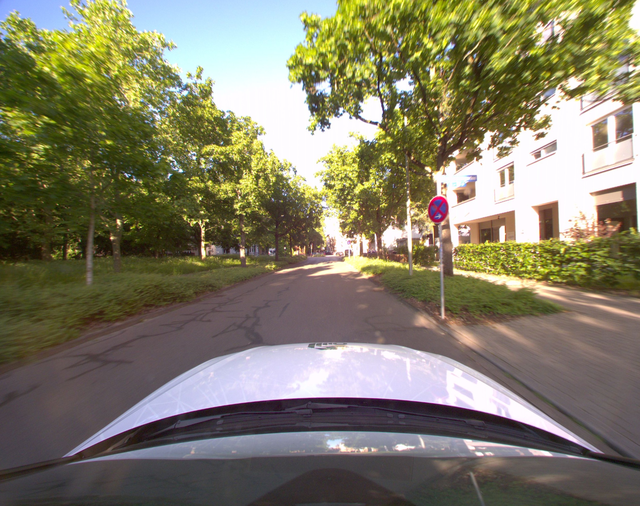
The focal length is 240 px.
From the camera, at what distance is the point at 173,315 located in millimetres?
6706

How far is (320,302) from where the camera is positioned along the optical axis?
7324mm

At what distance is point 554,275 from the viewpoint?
823 centimetres

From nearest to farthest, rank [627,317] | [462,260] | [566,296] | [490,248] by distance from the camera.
[627,317] → [566,296] → [490,248] → [462,260]

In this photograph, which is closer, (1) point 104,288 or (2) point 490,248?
(1) point 104,288

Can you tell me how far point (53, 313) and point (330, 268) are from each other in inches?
729

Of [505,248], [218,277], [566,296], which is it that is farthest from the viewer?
[218,277]

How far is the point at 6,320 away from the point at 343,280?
11.1m

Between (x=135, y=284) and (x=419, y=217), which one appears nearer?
(x=135, y=284)

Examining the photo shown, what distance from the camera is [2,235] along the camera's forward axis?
776 cm

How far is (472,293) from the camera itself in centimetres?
593

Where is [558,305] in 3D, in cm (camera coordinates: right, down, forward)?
(513, 116, 525)

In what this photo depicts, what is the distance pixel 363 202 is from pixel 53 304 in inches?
645

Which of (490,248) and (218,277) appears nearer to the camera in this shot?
(490,248)

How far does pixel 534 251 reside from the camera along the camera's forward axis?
9091 millimetres

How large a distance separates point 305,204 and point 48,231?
18319mm

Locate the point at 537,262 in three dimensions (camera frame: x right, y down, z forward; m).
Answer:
(8.04, 0.41, 9.05)

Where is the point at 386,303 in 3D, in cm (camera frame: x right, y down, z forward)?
(182, 151, 704)

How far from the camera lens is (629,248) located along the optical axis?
631cm

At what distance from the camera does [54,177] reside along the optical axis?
5.68 m

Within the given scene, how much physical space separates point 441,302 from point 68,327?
7.81 metres

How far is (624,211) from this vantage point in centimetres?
1137

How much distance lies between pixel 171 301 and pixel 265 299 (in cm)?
300
